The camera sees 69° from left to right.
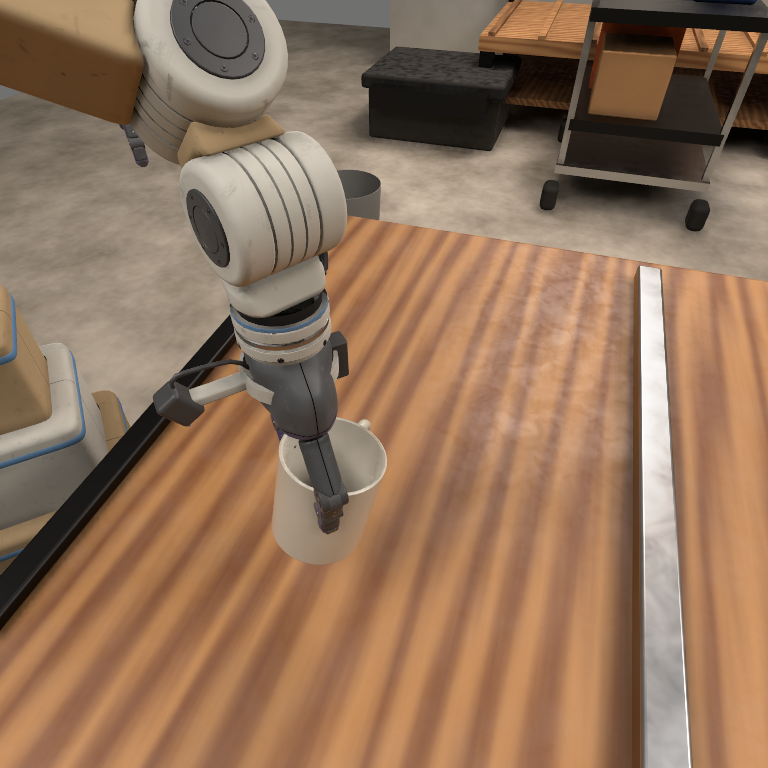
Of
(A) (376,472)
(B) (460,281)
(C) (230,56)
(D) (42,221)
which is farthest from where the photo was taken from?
(D) (42,221)

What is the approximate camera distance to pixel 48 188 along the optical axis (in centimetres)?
303.6

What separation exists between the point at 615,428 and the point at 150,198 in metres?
2.90

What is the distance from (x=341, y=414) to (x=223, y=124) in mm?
511

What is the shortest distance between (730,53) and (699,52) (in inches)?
6.07

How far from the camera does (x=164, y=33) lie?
236 mm

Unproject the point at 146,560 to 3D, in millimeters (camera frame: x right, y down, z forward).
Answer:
(-254, 189, 593)

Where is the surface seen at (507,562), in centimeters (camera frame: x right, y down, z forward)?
(13.2, 19.0, 59.1)

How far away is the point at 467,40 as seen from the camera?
4.40m

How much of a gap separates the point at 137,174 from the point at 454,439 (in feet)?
10.31

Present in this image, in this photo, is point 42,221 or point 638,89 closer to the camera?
point 638,89

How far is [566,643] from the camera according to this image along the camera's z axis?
0.53 meters

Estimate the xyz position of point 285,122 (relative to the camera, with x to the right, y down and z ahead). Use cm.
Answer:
(-67.1, -178.2, 377.8)

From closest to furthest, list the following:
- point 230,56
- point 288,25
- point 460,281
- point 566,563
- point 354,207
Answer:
point 230,56 < point 566,563 < point 460,281 < point 354,207 < point 288,25

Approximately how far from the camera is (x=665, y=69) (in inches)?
94.97

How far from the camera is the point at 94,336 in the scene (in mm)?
2106

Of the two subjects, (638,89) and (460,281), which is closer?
(460,281)

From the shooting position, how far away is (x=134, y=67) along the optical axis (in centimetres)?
24.2

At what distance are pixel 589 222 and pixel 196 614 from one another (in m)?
2.72

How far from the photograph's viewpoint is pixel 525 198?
2.95m

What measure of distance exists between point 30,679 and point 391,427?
454 mm

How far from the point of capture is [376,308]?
3.020 ft

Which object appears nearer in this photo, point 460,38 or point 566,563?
point 566,563
